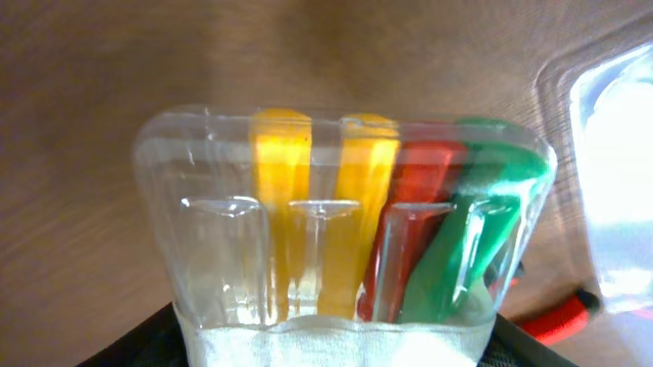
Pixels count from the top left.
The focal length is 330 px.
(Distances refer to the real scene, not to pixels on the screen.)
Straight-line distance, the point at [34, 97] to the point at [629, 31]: 10 inches.
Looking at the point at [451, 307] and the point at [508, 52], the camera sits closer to the point at [451, 307].
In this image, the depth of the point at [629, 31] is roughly 5 inches.
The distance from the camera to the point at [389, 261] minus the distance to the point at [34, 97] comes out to -4 inches.
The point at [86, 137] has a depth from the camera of 7 inches.
